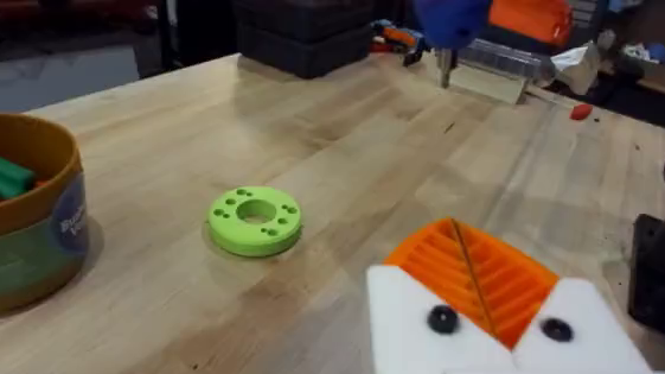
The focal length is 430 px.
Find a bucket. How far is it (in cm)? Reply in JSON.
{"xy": [31, 227], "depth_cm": 28.3}
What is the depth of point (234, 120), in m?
0.601
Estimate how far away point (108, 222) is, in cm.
40.5
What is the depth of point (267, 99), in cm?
67.0
